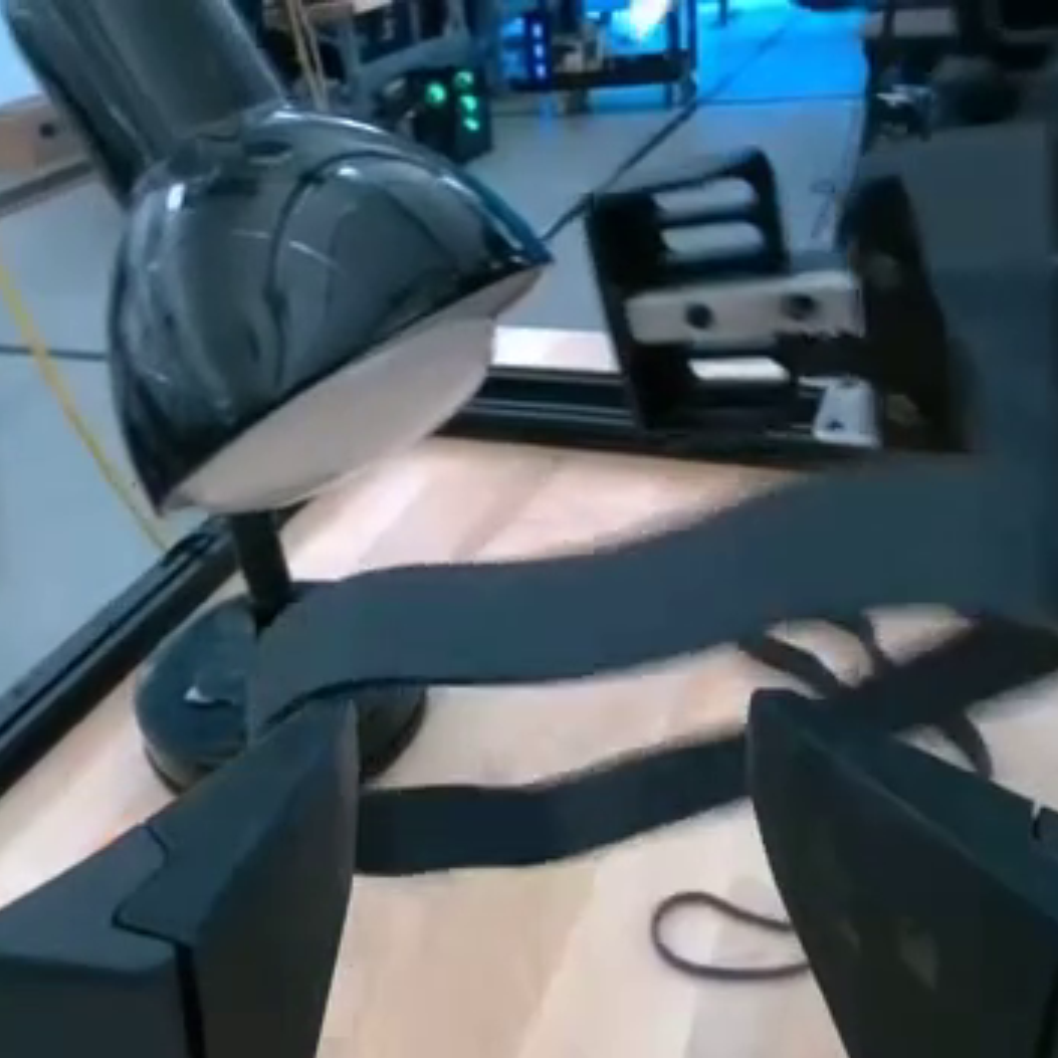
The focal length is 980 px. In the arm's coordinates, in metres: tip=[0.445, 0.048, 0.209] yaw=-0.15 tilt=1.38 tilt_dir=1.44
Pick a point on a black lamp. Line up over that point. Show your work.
Black lamp: at (324, 269)
Spot straight below the gripper: below the image
Error right in the image: about -0.041 m
Error up in the image: about 0.157 m
Image right, in the arm's axes = (cos(yaw), sin(yaw)) = (cos(-0.15), sin(-0.15)) = (0.989, -0.149)
Image up, in the arm's axes = (-sin(yaw), cos(yaw)) = (0.149, 0.989)
Move = error right * image right + error up * image up = -0.041 * (0.989, -0.149) + 0.157 * (0.149, 0.989) = (-0.017, 0.161) m
Goal = tip + move = (0.445, 0.048) + (-0.017, 0.161) = (0.428, 0.209) m
Length of the move = sqrt((-0.017)^2 + 0.161^2) = 0.162 m
Already lined up (within 0.02 m)? 0.162 >= 0.02, so no
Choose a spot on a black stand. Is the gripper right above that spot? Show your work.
Black stand: at (191, 697)
Spot straight below the gripper: below the image
Error right in the image: about -0.143 m
Error up in the image: about 0.241 m
Image right, in the arm's axes = (cos(yaw), sin(yaw)) = (cos(-0.15), sin(-0.15)) = (0.989, -0.149)
Image up, in the arm's axes = (-sin(yaw), cos(yaw)) = (0.149, 0.989)
Move = error right * image right + error up * image up = -0.143 * (0.989, -0.149) + 0.241 * (0.149, 0.989) = (-0.106, 0.260) m
Goal = tip + move = (0.445, 0.048) + (-0.106, 0.260) = (0.339, 0.308) m
Length of the move = sqrt((-0.106)^2 + 0.260^2) = 0.281 m
Lined up (within 0.02 m)? 0.281 >= 0.02, so no
